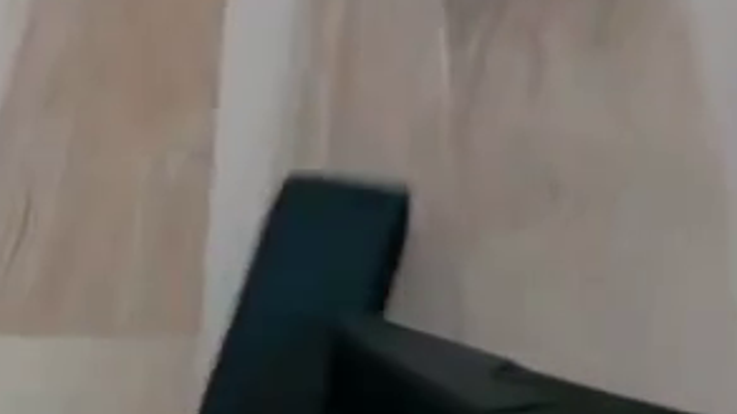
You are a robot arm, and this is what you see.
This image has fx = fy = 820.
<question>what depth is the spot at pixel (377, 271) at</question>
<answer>The camera is 0.128 metres from the spot at pixel (377, 271).</answer>
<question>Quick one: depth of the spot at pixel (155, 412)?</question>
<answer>I'd estimate 0.130 metres.</answer>
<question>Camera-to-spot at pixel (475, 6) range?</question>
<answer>I'd say 0.161 metres.</answer>
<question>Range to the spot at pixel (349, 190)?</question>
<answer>Depth: 0.136 metres.</answer>
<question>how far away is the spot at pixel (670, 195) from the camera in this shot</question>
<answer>Its depth is about 0.142 metres.</answer>
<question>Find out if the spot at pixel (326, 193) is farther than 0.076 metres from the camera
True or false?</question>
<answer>True.</answer>
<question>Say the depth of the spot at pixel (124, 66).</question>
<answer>Its depth is about 0.159 metres.</answer>
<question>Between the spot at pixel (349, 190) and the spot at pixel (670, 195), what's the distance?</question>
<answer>I'd say 0.053 metres.</answer>
